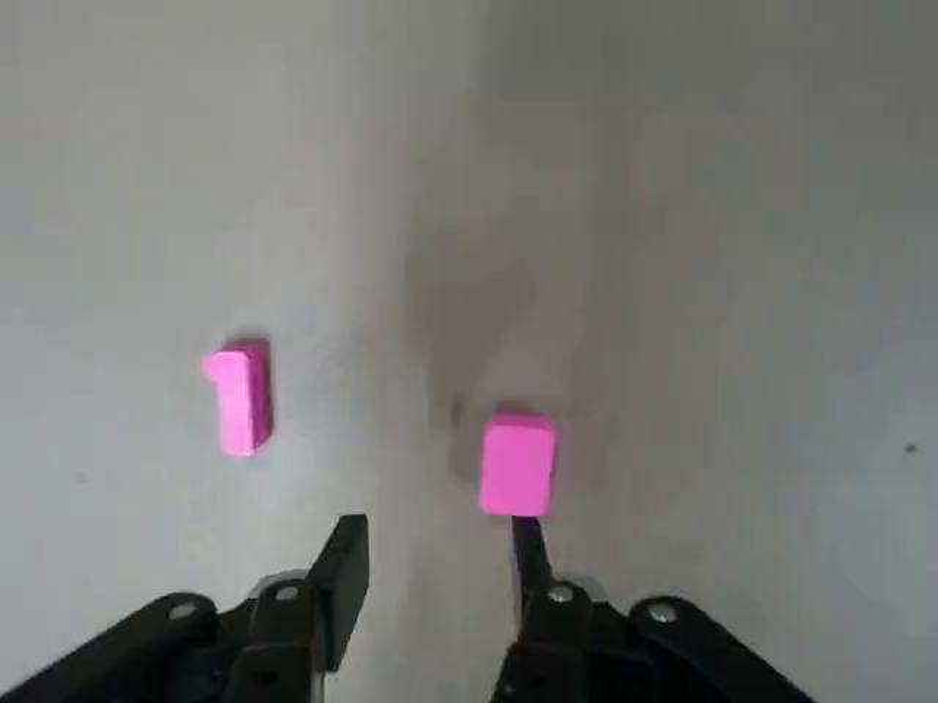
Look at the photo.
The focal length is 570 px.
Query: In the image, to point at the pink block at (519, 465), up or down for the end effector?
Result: Up
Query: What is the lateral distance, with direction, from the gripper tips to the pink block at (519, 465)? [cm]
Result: Right: 2.4 cm
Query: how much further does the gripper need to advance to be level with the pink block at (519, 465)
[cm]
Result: About 3.7 cm
